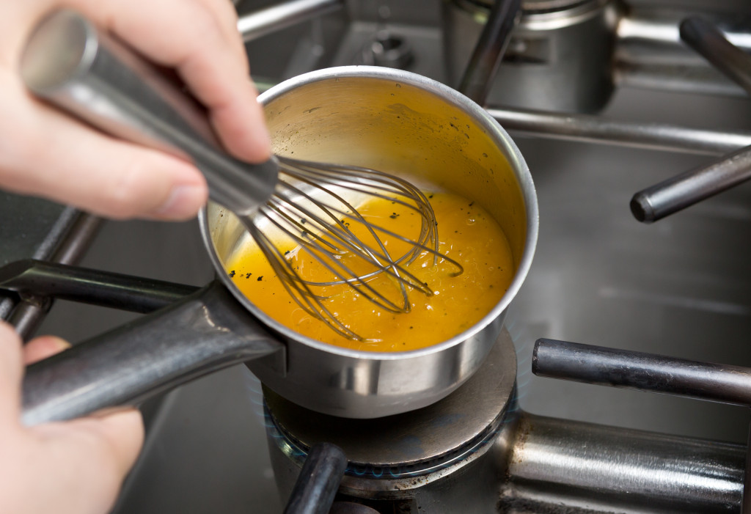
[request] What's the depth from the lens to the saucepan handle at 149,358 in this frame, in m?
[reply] 0.389 metres.
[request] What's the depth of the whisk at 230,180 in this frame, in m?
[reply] 0.396 metres.
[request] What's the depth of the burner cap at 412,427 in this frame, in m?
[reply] 0.482 metres.
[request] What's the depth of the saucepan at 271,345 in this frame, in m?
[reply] 0.411 metres.
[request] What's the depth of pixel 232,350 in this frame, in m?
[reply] 0.406 metres.
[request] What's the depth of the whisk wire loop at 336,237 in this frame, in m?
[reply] 0.501 metres.
